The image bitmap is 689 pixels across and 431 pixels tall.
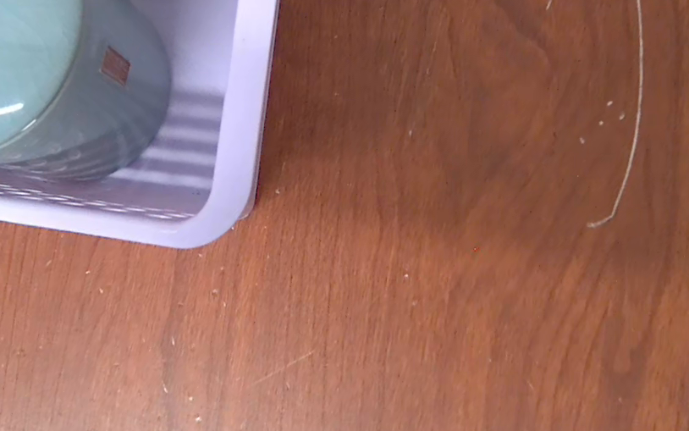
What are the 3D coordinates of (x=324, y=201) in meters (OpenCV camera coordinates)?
(-0.010, -0.006, 0.228)

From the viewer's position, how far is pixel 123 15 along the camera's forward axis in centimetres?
18.5

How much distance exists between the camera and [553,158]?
224mm

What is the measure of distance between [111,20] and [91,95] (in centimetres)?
2.4

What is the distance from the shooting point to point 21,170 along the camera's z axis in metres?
0.19

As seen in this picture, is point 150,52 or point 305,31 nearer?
point 150,52

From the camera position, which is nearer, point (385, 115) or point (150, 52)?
point (150, 52)

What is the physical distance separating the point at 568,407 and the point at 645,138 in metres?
0.10

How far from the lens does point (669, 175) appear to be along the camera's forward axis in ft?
0.73

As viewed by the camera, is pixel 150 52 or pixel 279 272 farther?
pixel 279 272

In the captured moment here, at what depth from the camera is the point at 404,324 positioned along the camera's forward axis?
22.6cm

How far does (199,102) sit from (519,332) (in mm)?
150

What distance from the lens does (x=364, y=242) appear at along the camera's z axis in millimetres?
227

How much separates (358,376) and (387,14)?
13.3cm

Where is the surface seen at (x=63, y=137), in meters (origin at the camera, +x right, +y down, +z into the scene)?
(-0.091, -0.023, 0.171)

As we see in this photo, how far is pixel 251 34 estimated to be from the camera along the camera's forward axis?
150 millimetres

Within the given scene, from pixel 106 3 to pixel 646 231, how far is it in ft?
0.66

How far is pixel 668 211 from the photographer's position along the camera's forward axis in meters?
0.22

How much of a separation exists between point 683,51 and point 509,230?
0.284ft

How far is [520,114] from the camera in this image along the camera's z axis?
0.740 feet

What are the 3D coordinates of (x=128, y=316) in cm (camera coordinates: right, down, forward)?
(-9.2, 3.9, 23.2)
